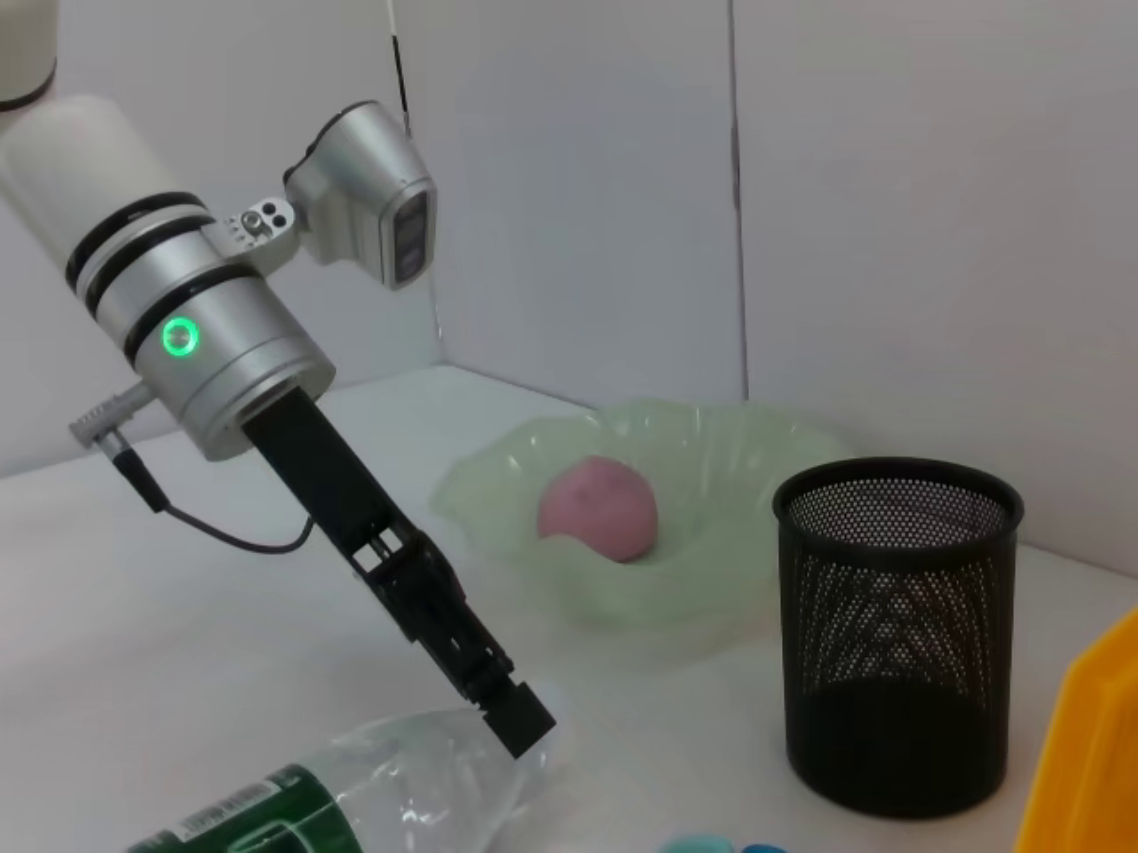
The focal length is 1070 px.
**In three-dimensional space, how far apart are the peach seen at (600, 507) and the pen holder seen at (898, 622)? Tell me briefly.**
240 mm

**Looking at the picture, what's the actual width of the pen holder? Tell me briefly.**
About 75 mm across.

**How far from the bottle seen at (340, 802) is the plate seen at (712, 569)? Tell me briefly.**
Around 217 mm, point to point.

**Which is nearer to us in this shot, the pen holder or the peach? Tell me briefly.**
I'd say the pen holder.

**What is the real-world size of the pen holder at its longest? Tell me briefly.**
Probably 128 mm.

**the depth at the bottle? Tell me briefly.**
343 mm.

